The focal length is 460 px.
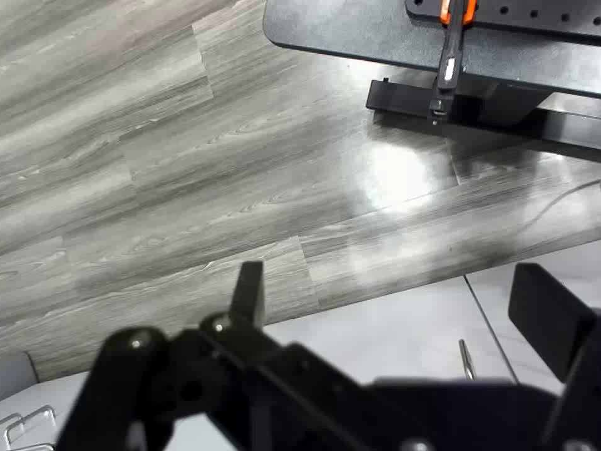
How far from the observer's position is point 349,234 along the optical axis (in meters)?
1.16

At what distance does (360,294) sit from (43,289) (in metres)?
0.98

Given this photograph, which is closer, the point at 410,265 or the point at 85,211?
the point at 410,265

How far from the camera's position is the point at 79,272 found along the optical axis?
138.1 centimetres

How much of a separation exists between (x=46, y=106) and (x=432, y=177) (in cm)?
114.2

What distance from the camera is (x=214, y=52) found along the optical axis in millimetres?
1228

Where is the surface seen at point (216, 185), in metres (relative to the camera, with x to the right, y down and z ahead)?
(-0.227, -0.110, 1.249)

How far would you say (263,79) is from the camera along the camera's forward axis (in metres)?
1.20

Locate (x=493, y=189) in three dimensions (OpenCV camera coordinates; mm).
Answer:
(442, -83, 1058)

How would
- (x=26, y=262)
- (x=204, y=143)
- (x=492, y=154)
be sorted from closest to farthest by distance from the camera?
(x=492, y=154)
(x=204, y=143)
(x=26, y=262)

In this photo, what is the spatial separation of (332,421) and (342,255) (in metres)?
1.09

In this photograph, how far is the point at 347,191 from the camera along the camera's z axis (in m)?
1.15

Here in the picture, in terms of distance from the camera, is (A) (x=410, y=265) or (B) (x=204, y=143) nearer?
(A) (x=410, y=265)

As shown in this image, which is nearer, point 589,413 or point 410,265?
point 589,413

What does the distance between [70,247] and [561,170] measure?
1337 mm

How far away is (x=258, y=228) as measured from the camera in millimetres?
1222

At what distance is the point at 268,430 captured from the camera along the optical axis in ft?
0.33

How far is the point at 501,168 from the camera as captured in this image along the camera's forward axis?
3.449 feet

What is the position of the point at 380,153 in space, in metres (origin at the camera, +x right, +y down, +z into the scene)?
(0.196, -0.176, 1.127)

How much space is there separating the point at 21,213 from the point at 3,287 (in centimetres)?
24.7

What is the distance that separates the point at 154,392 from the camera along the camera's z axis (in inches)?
3.84

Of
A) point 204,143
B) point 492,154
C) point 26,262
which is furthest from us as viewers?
point 26,262

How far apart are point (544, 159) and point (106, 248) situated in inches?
46.50
